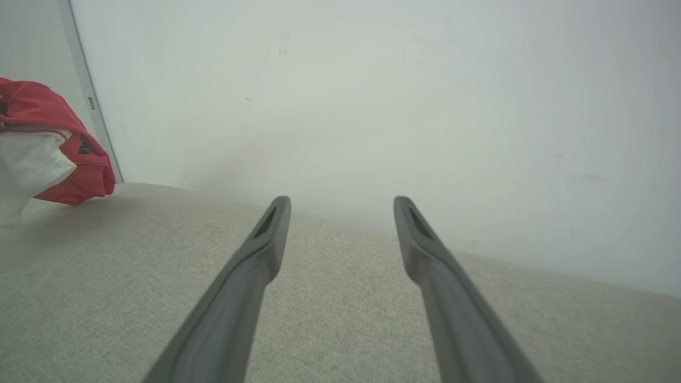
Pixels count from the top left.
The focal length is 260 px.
[INFO] the point at column 325, row 307 distance to camera: 0.23 m
[INFO] measured distance the point at column 593, row 38 to the point at column 614, row 100: 0.09 m
[INFO] the point at column 168, row 87 depth from viewpoint: 0.67 m
[INFO] the point at column 414, row 114 camera range: 0.46 m
[INFO] greater camera distance (the point at column 418, row 347, the point at column 593, row 38): The point at column 593, row 38
[INFO] depth reading for the point at column 451, row 31: 0.40 m
